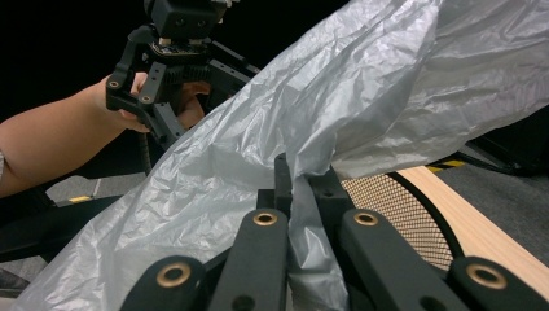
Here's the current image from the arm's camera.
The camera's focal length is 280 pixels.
The front-to-back separation from the point at (x=424, y=99) back to the point at (x=69, y=165) is 28.7cm.
The point at (x=92, y=135) is at a depth of 36.1cm.
Between the point at (x=97, y=131) and the point at (x=328, y=152), the more distant from the lens is the point at (x=97, y=131).
Along the camera's viewing axis, the point at (x=505, y=255) is 46.5cm out.
